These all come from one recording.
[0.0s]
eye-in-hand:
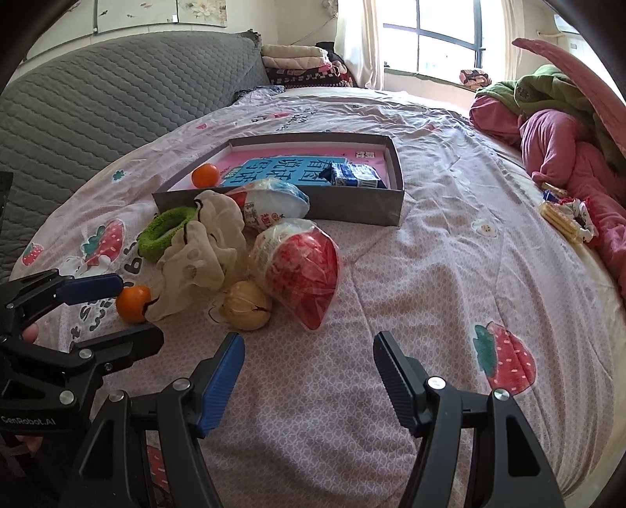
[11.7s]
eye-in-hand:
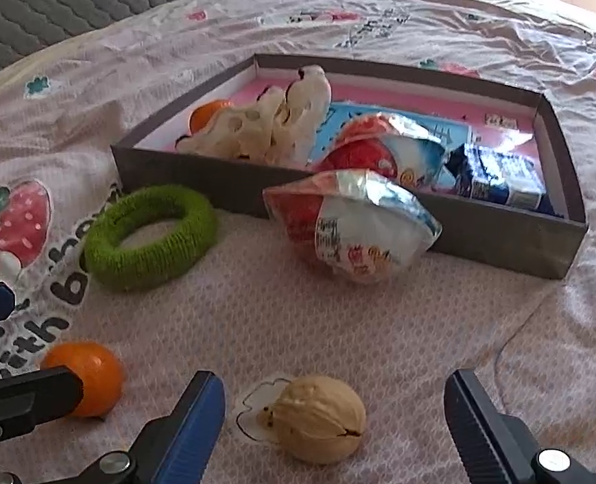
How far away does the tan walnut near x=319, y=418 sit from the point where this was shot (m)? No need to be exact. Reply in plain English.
The camera sees the tan walnut near x=319, y=418 at a depth of 0.13 metres.

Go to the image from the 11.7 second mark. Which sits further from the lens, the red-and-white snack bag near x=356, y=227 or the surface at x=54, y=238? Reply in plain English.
As for the surface at x=54, y=238 and the red-and-white snack bag near x=356, y=227, the farther away is the surface at x=54, y=238.

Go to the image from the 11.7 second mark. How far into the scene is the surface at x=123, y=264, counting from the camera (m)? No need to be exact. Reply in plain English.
Along the camera's viewing axis, the surface at x=123, y=264 is 0.20 metres out.

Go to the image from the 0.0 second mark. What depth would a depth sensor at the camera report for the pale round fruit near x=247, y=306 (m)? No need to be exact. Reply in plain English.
By my estimate, the pale round fruit near x=247, y=306 is 0.14 metres from the camera.

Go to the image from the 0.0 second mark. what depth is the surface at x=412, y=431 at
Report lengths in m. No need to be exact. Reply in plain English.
The distance between the lens and the surface at x=412, y=431 is 0.06 metres.

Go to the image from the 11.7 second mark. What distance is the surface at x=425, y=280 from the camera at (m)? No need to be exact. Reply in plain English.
The camera is separated from the surface at x=425, y=280 by 0.20 metres.

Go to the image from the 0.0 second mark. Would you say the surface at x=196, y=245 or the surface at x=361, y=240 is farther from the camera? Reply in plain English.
Looking at the surface at x=196, y=245 and the surface at x=361, y=240, the one further back is the surface at x=361, y=240.

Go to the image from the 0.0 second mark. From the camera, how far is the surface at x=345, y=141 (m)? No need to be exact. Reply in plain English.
The surface at x=345, y=141 appears at a camera distance of 0.37 metres.

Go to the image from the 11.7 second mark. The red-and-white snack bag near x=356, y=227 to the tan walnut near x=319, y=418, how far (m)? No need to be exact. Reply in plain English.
The real-world distance between the red-and-white snack bag near x=356, y=227 and the tan walnut near x=319, y=418 is approximately 0.08 metres.

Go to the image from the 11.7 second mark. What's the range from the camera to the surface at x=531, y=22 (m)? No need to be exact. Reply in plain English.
Measured from the camera, the surface at x=531, y=22 is 0.69 metres away.

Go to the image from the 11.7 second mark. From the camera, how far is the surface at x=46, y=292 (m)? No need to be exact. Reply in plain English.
The estimated depth of the surface at x=46, y=292 from the camera is 0.21 metres.

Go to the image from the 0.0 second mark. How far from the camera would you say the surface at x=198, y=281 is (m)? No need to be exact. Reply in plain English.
Looking through the camera, the surface at x=198, y=281 is about 0.13 metres away.

